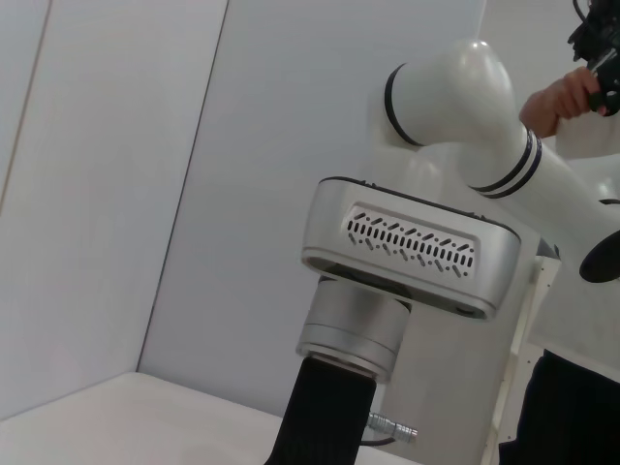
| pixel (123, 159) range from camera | 31.2 inches |
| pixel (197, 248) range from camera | 39.0 inches |
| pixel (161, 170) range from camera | 35.6 inches |
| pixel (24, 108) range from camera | 23.3 inches |
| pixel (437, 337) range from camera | 77.9 inches |
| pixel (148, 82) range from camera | 31.9 inches |
